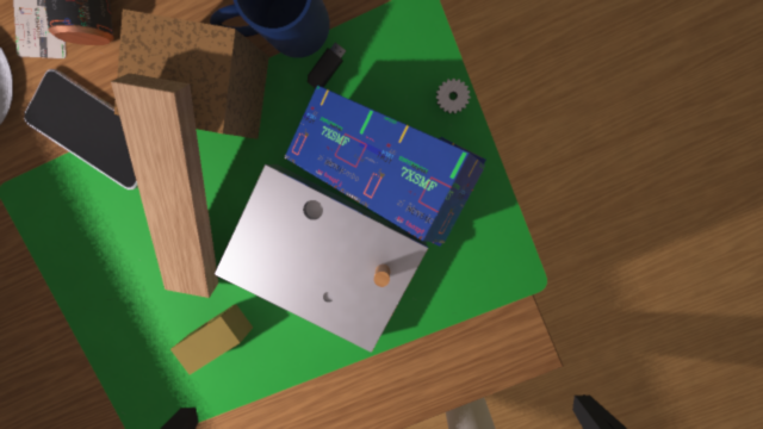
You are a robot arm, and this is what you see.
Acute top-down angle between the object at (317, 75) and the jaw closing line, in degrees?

50

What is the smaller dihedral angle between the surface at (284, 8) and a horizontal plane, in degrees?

0

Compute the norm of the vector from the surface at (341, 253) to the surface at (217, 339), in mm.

164

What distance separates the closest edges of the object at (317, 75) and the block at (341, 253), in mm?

90

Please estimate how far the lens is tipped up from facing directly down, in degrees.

8

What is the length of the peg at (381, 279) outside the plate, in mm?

28

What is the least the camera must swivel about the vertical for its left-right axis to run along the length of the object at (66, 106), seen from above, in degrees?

34

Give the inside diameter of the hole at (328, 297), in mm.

11

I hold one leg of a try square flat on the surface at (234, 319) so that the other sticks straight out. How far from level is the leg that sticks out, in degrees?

0

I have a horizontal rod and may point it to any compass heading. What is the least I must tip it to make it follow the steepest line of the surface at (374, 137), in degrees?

30

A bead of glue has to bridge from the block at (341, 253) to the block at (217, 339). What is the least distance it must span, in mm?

39

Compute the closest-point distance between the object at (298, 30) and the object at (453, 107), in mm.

127

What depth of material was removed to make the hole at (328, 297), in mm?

3

